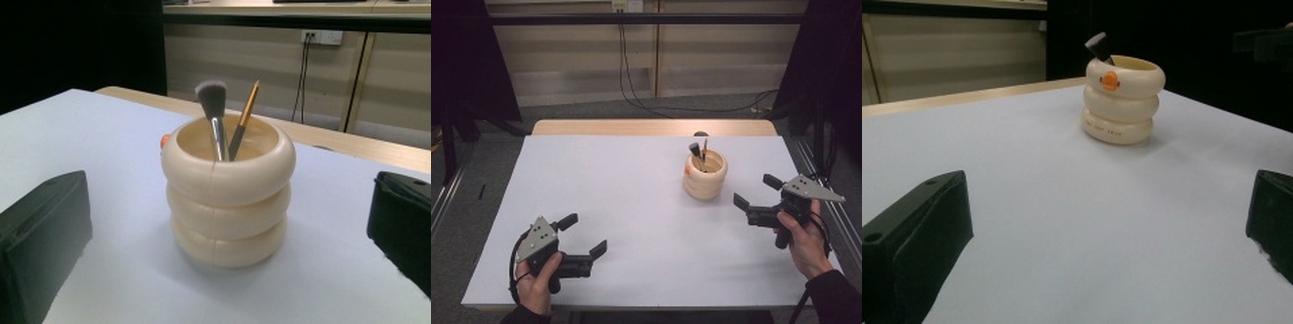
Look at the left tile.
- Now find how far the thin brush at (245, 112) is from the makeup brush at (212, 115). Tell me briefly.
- Straight line: 0.028 m.
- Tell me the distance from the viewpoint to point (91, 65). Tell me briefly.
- Estimated at 1.060 m.
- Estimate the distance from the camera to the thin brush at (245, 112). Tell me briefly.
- Depth: 0.247 m.
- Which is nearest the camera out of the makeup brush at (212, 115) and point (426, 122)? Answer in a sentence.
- The makeup brush at (212, 115) is the nearer one.
